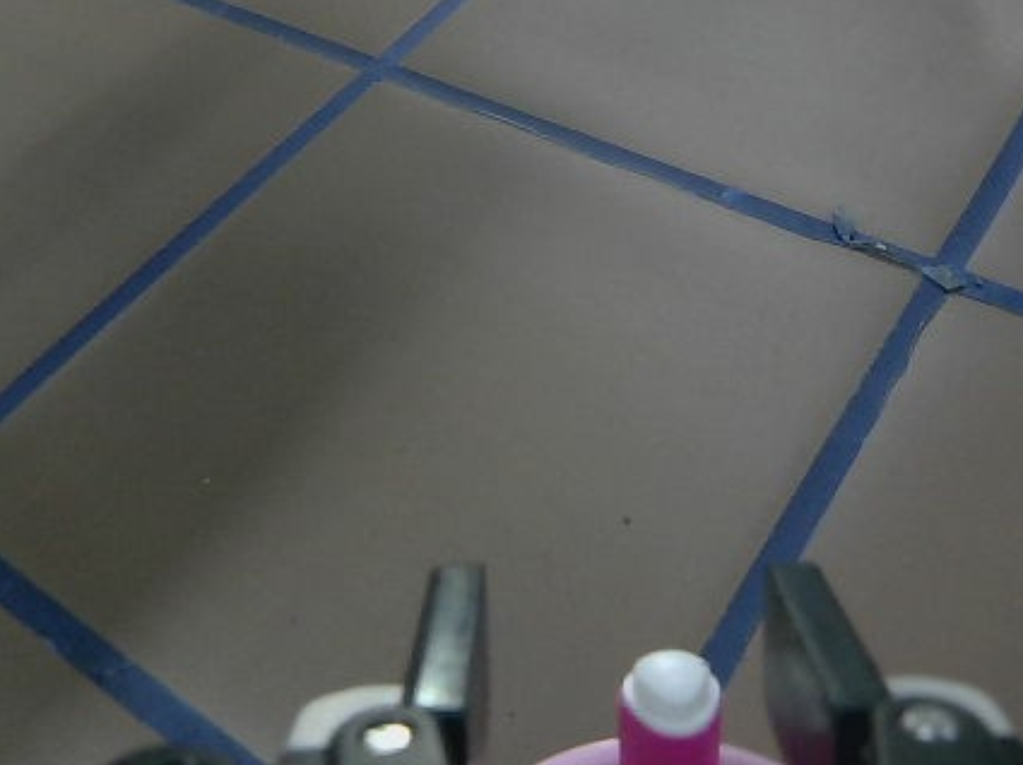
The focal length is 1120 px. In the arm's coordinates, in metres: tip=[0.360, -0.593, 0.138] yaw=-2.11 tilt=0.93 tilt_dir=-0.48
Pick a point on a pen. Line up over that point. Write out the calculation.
Pen: pixel (667, 718)
Spot straight below the gripper: (628, 665)
Gap right in the picture ≈ 0.005 m
Gap up in the picture ≈ -0.008 m
Picture right, in the arm's axes = (cos(yaw), sin(yaw)) = (cos(-2.11), sin(-2.11)) = (-0.513, -0.858)
Picture up, in the arm's axes = (-sin(yaw), cos(yaw)) = (0.858, -0.513)
Move = gap right × picture right + gap up × picture up = 0.005 × (-0.513, -0.858) + (-0.008) × (0.858, -0.513) = (-0.009, 0.000) m
New position = tip + move = (0.360, -0.593) + (-0.009, 0.000) = (0.351, -0.593) m
Distance to move = √((-0.009)² + 0.000²) = 0.009 m
Already lined up (within 0.02 m)? 0.009 < 0.02, so yes
